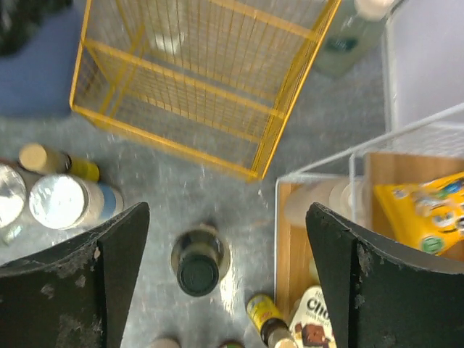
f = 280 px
<question>For a time-of-flight sensor at the lens, would the black cap at 197,271 or the bottle at 266,318 return its echo earlier? Answer the bottle at 266,318 or the black cap at 197,271.</question>
<answer>the black cap</answer>
<question>Which of the bottle at 266,318 or the black cap at 197,271 could a straight wire from the camera reach using the shorter length?</question>
<answer>the black cap</answer>
